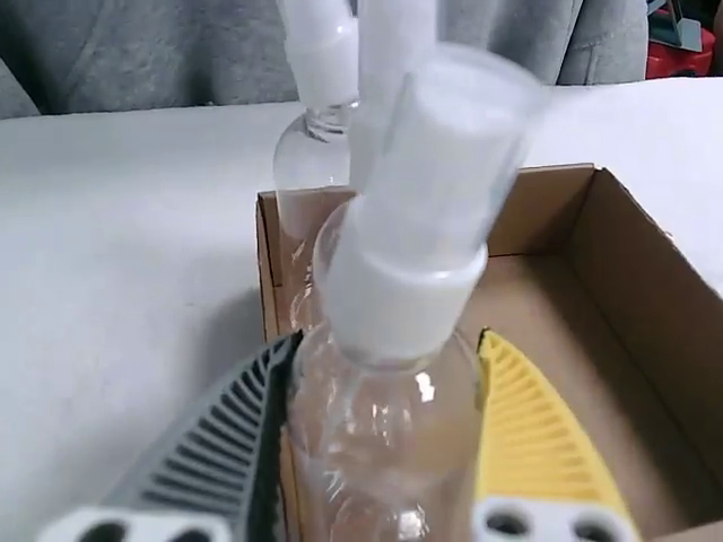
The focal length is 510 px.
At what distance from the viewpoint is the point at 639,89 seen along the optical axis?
1.642 ft

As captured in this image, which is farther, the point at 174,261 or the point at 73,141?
the point at 73,141

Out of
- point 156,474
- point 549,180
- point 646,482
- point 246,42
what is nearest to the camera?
point 156,474

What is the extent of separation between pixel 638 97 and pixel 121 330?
0.486 metres

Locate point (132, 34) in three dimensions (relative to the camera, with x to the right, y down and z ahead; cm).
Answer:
(-16.5, -17.1, 36.7)

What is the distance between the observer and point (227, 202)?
344 millimetres

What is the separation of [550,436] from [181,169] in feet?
1.125

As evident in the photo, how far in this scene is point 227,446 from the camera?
91 mm

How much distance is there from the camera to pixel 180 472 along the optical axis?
86 mm

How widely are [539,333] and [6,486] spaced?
248mm

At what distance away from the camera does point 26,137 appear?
0.412m

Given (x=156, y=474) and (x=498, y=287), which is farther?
(x=498, y=287)

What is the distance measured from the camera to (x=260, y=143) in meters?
0.407

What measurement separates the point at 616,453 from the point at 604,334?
0.227ft

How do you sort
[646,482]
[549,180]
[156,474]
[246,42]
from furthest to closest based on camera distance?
[246,42], [549,180], [646,482], [156,474]

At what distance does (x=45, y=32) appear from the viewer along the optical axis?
0.357 m

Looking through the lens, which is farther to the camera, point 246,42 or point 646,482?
point 246,42

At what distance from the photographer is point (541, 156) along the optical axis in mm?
405

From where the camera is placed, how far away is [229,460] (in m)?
0.089

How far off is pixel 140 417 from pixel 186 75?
0.287 m

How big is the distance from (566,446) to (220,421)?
0.063 metres

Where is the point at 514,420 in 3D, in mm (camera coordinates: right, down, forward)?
(29, 28, 98)

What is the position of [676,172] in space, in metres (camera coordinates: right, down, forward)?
(0.234, -0.076, 0.383)
